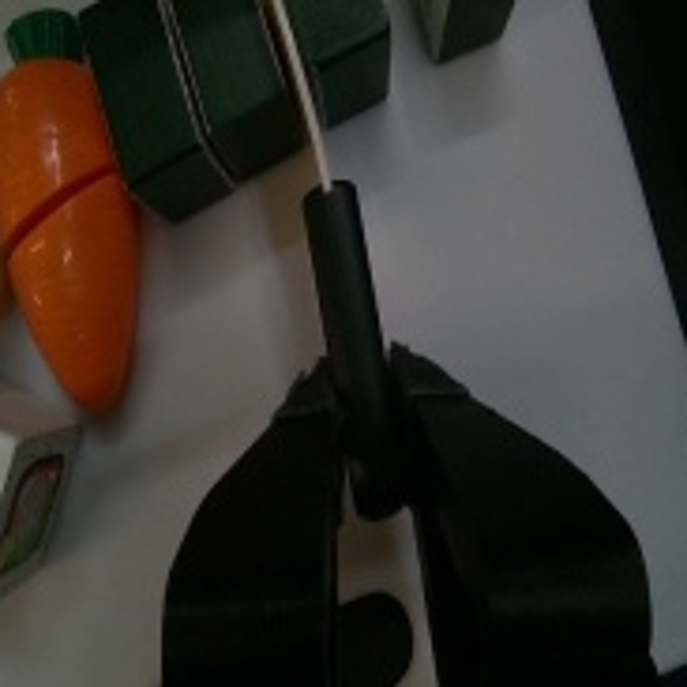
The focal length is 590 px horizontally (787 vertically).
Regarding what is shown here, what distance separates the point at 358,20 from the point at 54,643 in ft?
0.524

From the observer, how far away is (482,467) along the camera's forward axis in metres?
0.092

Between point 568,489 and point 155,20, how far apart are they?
0.126 metres

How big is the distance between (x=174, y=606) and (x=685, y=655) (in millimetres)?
160

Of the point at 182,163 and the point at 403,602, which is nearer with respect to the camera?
the point at 182,163

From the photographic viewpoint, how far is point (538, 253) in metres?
0.178

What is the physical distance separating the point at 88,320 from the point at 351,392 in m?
0.083

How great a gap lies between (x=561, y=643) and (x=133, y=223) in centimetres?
13.9

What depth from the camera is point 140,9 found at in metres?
0.146

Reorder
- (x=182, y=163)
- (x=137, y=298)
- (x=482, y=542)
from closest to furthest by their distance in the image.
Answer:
(x=482, y=542) → (x=182, y=163) → (x=137, y=298)

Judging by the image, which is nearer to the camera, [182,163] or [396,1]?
[182,163]

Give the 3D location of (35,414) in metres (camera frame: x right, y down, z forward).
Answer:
(-0.087, 0.015, 0.167)

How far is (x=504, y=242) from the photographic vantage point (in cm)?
17.8

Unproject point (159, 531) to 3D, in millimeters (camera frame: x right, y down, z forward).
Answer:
(-55, 42, 178)

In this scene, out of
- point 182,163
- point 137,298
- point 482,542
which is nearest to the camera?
point 482,542

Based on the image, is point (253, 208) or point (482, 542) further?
point (253, 208)

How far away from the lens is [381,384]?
0.123m

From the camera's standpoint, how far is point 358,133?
0.597 feet

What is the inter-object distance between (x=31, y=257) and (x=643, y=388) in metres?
0.175

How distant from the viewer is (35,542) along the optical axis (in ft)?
0.559

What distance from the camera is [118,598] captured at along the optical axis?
17.8 cm

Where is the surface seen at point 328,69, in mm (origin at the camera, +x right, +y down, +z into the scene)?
(-4, -51, 145)

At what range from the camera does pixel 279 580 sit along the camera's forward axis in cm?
7.5
